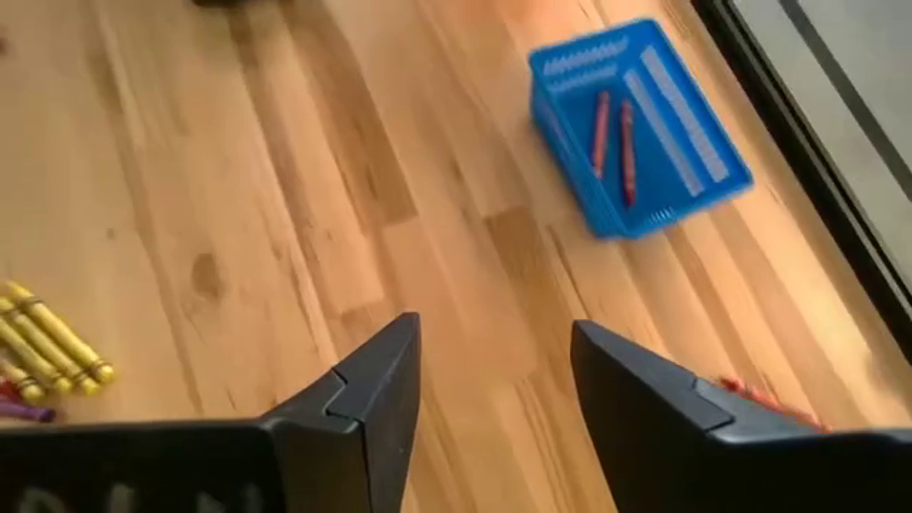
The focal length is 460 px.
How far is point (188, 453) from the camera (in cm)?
3.5
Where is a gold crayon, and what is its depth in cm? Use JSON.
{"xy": [30, 304], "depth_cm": 29.1}
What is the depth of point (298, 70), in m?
0.365
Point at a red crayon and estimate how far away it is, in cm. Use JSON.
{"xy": [600, 144], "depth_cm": 36.9}
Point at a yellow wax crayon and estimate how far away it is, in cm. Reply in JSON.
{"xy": [49, 349], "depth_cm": 28.6}
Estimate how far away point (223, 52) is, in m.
0.361
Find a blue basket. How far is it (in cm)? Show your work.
Location: (622, 61)
Endpoints: (559, 161), (698, 90)
Span in the image = sqrt((698 - 559)^2 + (161 - 90)^2) = 156 px
Physical span: about 11.5 cm
Distance from the camera = focal length * physical span / span in the image = 460 * 11.5 / 156 = 33.9 cm
